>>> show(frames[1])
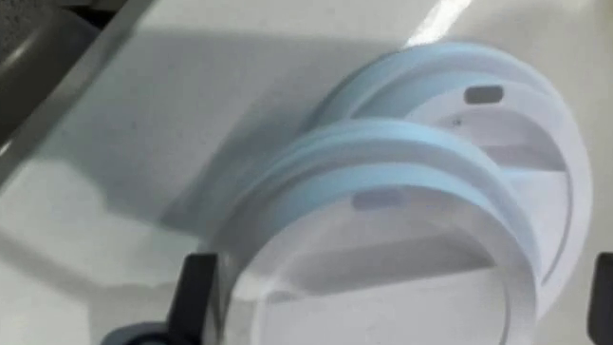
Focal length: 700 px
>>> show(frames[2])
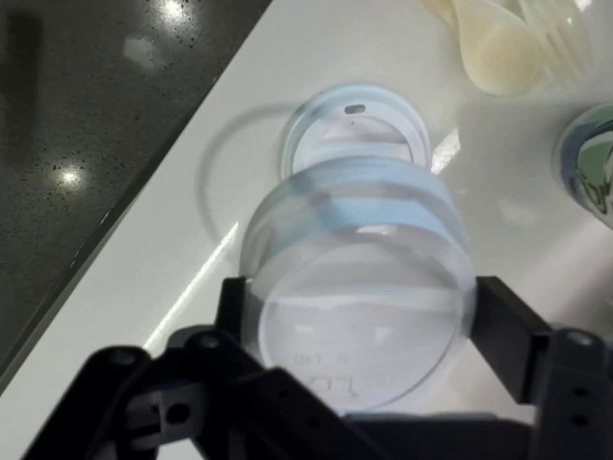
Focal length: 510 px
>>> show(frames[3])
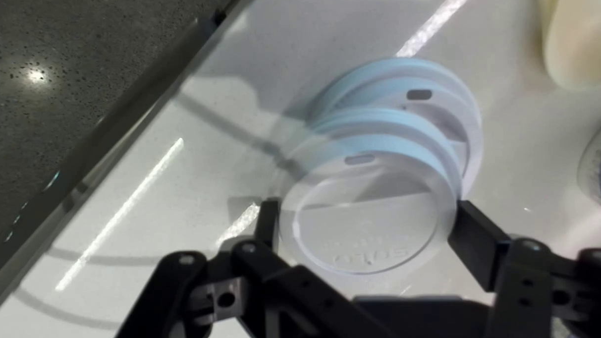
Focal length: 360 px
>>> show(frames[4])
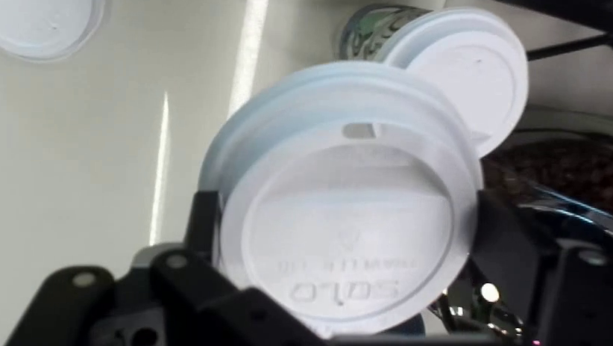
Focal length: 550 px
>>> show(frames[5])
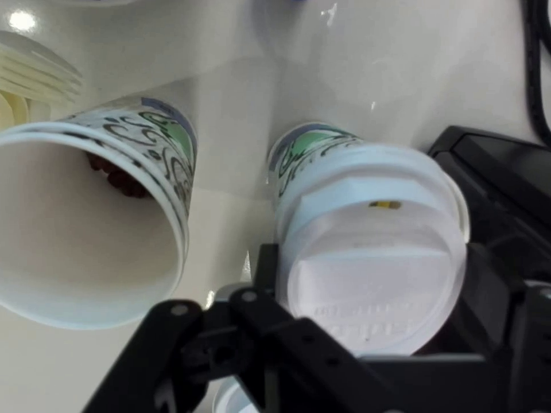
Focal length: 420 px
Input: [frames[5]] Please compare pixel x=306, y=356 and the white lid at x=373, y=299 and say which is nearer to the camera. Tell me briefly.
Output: Closer: pixel x=306, y=356
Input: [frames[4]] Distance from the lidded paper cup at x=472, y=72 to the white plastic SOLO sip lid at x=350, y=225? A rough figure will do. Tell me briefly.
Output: About 17 cm.
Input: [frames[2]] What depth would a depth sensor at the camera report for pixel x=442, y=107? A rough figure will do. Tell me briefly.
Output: The depth is 30 cm.
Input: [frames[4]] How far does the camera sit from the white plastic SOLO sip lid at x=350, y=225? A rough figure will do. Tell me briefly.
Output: 16 cm, roughly.
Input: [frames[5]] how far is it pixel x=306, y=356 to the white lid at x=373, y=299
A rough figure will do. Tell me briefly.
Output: Estimated: 8 cm.
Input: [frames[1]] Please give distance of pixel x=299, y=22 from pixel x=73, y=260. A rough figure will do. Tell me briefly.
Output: ~8 cm
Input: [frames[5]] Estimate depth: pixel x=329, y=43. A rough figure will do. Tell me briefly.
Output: 25 cm, roughly.
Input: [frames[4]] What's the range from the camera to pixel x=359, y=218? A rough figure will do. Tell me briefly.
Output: Maybe 16 cm.
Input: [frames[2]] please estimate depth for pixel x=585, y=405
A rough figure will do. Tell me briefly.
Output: Roughly 9 cm.
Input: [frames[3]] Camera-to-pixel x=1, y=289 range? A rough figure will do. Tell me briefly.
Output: 18 cm from the camera.
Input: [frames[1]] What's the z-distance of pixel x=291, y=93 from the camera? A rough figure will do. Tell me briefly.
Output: I'd say 17 cm.
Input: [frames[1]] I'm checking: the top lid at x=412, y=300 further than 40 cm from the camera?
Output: No
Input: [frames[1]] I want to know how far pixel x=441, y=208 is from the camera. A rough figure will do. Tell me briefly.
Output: It's about 15 cm away.
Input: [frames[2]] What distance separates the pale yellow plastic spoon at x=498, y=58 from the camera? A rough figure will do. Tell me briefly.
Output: 28 cm.
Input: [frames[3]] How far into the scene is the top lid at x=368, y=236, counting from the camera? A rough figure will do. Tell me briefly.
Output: Approximately 16 cm.
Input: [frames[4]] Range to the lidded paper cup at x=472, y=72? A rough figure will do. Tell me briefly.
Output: Looks like 30 cm.
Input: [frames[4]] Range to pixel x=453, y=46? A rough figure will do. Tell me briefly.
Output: 29 cm, roughly.
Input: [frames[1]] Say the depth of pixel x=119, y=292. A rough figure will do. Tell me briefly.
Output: Looks like 17 cm.
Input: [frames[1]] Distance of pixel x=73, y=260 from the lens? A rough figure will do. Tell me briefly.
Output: Maybe 16 cm.
